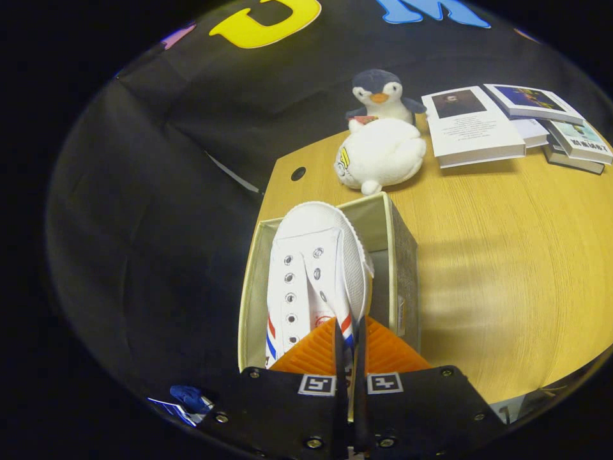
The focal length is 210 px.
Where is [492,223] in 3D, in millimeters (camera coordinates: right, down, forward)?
(293, -16, 238)

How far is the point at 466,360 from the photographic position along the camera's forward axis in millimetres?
178

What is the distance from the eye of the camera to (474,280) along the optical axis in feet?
0.750

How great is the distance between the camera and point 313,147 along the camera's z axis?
0.662 m

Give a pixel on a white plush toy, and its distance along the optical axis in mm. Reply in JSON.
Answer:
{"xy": [382, 156], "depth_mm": 323}

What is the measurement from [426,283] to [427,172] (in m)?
0.250

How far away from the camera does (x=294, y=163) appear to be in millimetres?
703

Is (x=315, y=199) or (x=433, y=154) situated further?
(x=315, y=199)

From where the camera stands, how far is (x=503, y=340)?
0.153m

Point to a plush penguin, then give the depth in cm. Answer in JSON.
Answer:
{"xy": [380, 94], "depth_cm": 30.3}

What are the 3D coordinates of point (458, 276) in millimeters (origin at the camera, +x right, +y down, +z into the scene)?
(227, 81, 249)

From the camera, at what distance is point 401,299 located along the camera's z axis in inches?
6.40

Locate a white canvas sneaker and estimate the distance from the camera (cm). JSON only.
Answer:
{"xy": [312, 268], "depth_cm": 15.0}

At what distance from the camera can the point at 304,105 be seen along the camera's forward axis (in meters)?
0.570

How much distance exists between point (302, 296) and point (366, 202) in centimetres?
12.6

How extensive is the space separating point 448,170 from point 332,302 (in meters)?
0.370

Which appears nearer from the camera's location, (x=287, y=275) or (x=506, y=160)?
(x=287, y=275)

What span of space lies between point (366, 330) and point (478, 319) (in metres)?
0.240

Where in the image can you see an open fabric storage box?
[400,255]

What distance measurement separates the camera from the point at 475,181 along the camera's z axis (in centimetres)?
27.9

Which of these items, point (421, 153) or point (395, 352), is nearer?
point (395, 352)
